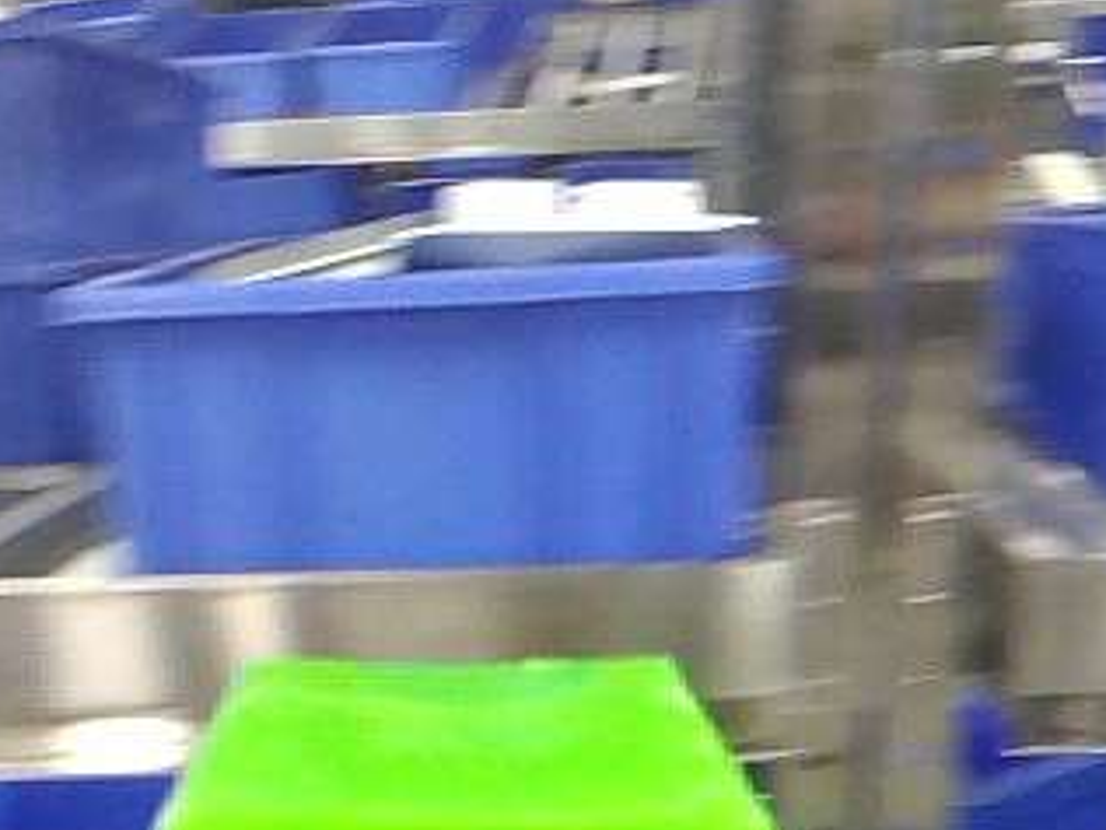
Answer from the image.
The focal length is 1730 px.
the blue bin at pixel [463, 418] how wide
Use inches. That'd be about 6.0 in.
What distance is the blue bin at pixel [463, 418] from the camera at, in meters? Roughly 0.871 m.
